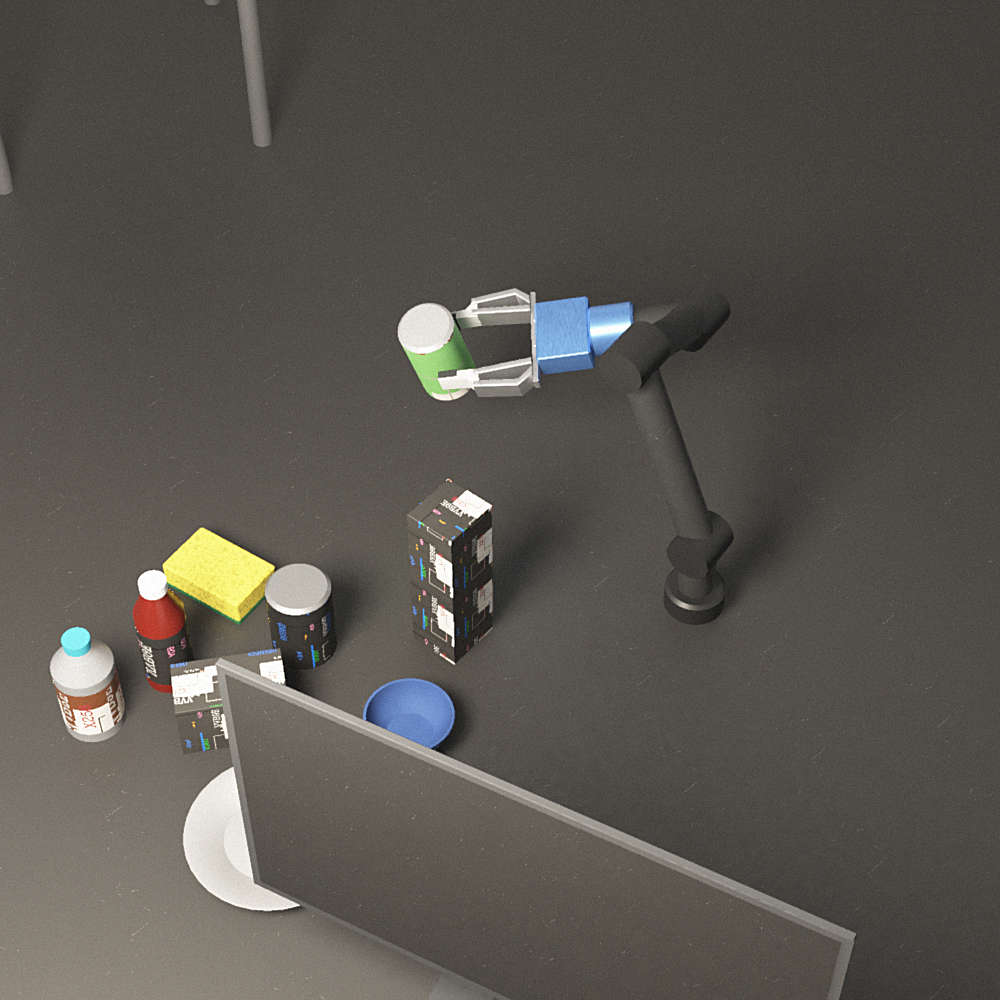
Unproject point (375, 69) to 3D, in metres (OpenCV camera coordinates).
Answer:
(-0.191, -0.662, 3.020)

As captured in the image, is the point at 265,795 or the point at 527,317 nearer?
the point at 265,795

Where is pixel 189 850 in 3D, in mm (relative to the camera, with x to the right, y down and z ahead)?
(-327, 369, 2069)

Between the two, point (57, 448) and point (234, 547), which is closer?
point (234, 547)

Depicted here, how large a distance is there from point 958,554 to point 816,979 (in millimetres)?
933

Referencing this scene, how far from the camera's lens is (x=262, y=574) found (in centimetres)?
229.5

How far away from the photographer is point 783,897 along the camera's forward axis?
2.048m

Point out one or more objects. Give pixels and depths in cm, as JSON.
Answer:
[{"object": "bowl", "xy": [412, 711], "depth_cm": 220.1}]

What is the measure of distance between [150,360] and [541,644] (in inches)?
27.34

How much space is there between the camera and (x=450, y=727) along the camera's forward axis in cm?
214.8

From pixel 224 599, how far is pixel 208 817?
0.282m

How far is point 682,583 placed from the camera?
2267mm

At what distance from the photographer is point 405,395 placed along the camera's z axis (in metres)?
2.545

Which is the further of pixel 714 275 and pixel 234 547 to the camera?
pixel 714 275

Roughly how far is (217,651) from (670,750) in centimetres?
53.2

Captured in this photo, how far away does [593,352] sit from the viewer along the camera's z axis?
2.250 meters

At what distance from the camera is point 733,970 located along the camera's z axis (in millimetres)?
1588

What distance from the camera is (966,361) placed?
258.7 cm
